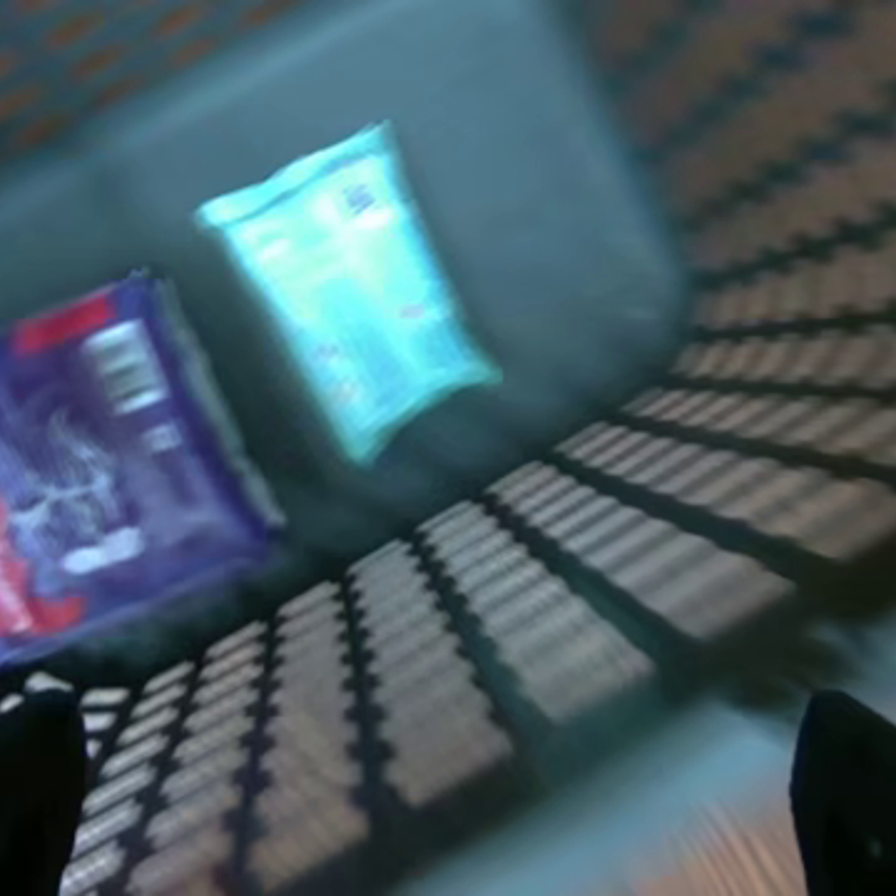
- How far to go forward till I'm level with the basket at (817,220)?
A. 3 inches
B. 6 inches
C. 9 inches
D. 4 inches
- C
- How far to go forward till I'm level with the purple packet?
A. 14 inches
B. 4 inches
C. 8 inches
- C
- For the purple packet, what's the left/right correction for the gripper?
A. 5 inches to the left
B. 5 inches to the right
- A
- To center the gripper on the basket, go left or right?
A. right
B. left
- A
